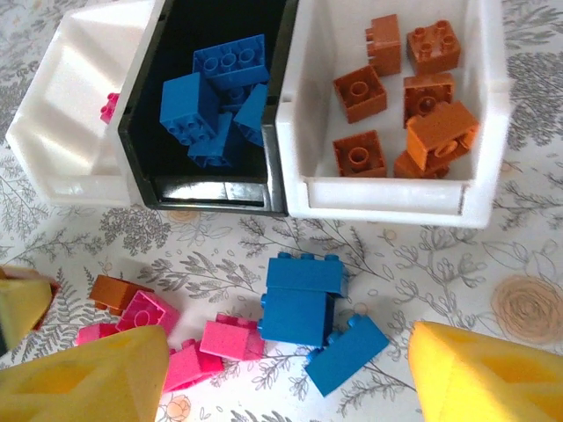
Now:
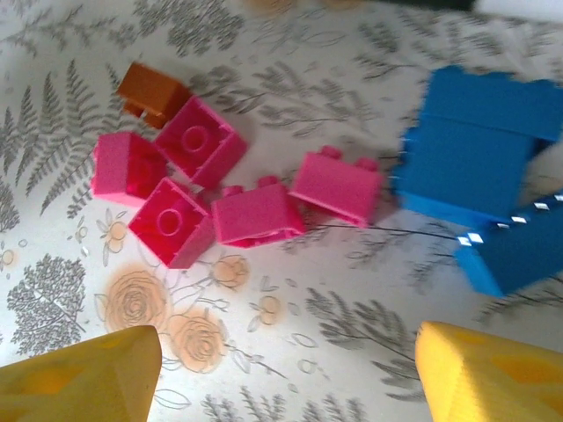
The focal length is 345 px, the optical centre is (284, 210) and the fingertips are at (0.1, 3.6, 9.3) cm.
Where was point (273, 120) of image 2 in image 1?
[195, 292]
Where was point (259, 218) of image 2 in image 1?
[185, 369]
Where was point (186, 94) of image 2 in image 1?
[133, 290]
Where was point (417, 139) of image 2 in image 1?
[266, 301]
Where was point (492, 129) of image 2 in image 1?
[305, 290]
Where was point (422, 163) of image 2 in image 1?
[271, 317]
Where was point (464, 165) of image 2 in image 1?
[293, 315]
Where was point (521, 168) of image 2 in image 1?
[324, 312]
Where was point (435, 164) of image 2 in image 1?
[278, 317]
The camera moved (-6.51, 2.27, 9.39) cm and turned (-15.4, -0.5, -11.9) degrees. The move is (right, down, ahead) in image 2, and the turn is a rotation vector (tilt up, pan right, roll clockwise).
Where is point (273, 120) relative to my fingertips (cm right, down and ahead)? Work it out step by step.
Same point in image 1: (195, 292)
Lens distortion: small
Without the rotation = (195, 292) rotated by (15.4, 0.5, 11.9) degrees = (195, 179)
Disparity in x = 195 − 273 = -78 px
Pixels from centre = 195 − 284 = -89 px
Depth = (focal length × move right − pixels from centre × move ahead) ÷ disparity = (345 × (-6.51) − (-89) × 9.39) ÷ (-78) = (-2245.95 − (-835.71)) ÷ (-78) = -1410.24 ÷ (-78) = 18.1 cm
Right of the camera = (x − centre x) × depth ÷ focal length = (273 − 284) × 18.1 ÷ 345 = -0.6 cm
Down from the camera = (y − centre y) × depth ÷ focal length = (120 − 210) × 18.1 ÷ 345 = -4.7 cm
From the fingertips = (right, down, depth) − fingertips = (-0.6, -4.7, 18.1) − (0.1, 3.6, 9.3) = (-0.7, -8.3, 8.8) cm
Between the fingers? no
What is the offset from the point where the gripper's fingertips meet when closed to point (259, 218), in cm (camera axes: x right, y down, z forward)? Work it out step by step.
Same point in image 1: (185, 369)
Lens distortion: small
Without the rotation = (185, 369) rotated by (15.4, 0.5, 11.9) degrees = (176, 246)
Disparity in x = 176 − 259 = -83 px
Pixels from centre = 176 − 284 = -108 px
Depth = (focal length × move right − pixels from centre × move ahead) ÷ disparity = (345 × (-6.51) − (-108) × 9.39) ÷ (-83) = (-2245.95 − (-1014.12)) ÷ (-83) = -1231.83 ÷ (-83) = 14.8 cm
Right of the camera = (x − centre x) × depth ÷ focal length = (259 − 284) × 14.8 ÷ 345 = -1.1 cm
Down from the camera = (y − centre y) × depth ÷ focal length = (218 − 210) × 14.8 ÷ 345 = 0.3 cm
From the fingertips = (right, down, depth) − fingertips = (-1.1, 0.3, 14.8) − (0.1, 3.6, 9.3) = (-1.2, -3.3, 5.5) cm
Between the fingers? no
